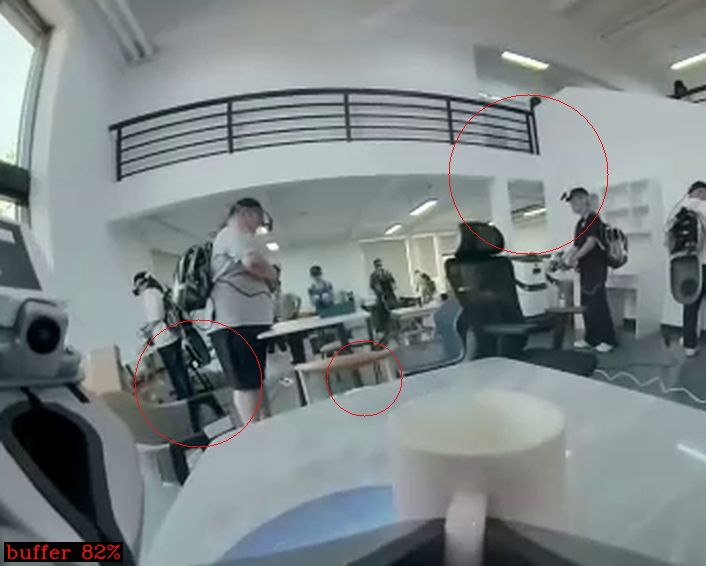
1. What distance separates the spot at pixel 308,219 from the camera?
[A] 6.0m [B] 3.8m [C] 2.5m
[A] 6.0m
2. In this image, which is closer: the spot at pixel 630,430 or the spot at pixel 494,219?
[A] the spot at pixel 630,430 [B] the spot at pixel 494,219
[A] the spot at pixel 630,430
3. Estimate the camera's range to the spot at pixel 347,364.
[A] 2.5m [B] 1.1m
[B] 1.1m
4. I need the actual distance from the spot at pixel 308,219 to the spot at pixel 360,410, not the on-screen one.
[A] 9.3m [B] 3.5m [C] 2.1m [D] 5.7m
[D] 5.7m
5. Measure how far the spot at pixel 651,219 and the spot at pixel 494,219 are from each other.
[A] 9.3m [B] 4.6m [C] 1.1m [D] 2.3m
[D] 2.3m
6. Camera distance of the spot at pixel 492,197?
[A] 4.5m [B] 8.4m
[A] 4.5m
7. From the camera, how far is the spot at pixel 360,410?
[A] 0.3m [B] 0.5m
[B] 0.5m
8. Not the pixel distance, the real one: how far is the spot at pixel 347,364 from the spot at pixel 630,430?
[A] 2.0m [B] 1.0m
[B] 1.0m
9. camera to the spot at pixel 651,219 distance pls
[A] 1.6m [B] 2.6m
[B] 2.6m
